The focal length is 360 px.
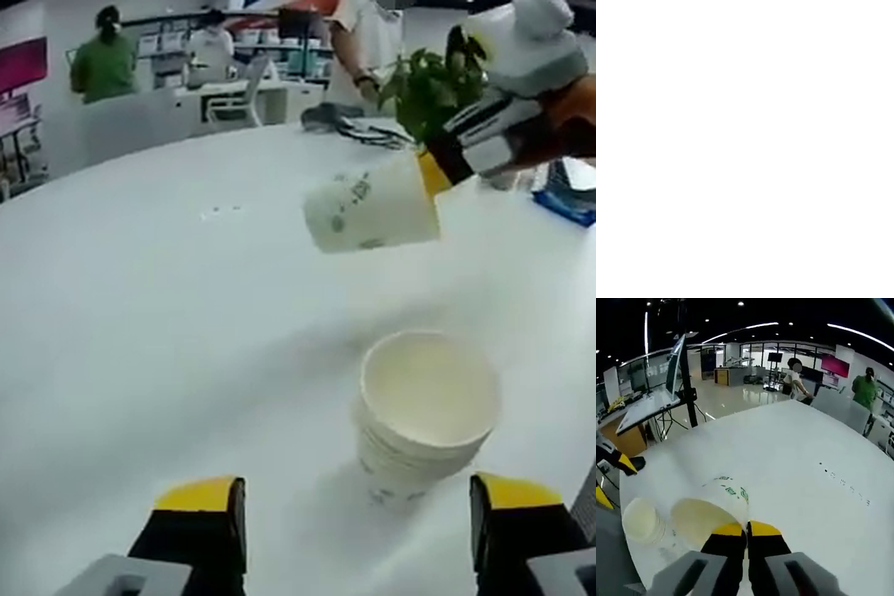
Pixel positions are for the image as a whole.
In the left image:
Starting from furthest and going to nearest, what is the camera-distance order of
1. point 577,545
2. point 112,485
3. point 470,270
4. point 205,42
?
point 205,42 → point 470,270 → point 112,485 → point 577,545

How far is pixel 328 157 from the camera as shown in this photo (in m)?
0.840

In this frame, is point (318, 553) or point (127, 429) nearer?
point (318, 553)

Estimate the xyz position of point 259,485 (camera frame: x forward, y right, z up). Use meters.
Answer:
(0.232, -0.032, -0.134)

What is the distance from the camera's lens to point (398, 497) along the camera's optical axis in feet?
0.693

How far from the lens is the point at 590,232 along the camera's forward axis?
24.07 inches

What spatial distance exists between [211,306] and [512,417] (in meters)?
0.327

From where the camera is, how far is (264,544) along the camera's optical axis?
7.73 inches

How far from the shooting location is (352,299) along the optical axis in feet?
1.305

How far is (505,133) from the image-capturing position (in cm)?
19.3

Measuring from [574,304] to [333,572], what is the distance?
0.466 metres

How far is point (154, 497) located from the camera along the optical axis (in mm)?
220

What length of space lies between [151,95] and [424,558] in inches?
47.90

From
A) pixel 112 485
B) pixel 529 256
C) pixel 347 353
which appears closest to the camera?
pixel 112 485

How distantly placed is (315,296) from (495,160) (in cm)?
24.8

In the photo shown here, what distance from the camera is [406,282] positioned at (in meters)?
0.426

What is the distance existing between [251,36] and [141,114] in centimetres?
467.1

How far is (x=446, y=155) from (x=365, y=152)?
0.745 metres

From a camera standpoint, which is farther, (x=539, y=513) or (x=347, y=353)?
(x=347, y=353)

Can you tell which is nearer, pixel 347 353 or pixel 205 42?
pixel 347 353

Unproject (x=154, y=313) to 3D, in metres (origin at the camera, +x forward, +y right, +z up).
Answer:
(0.379, -0.163, -0.016)

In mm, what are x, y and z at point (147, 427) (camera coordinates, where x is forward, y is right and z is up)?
(267, -130, -106)

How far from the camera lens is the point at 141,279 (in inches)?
16.93
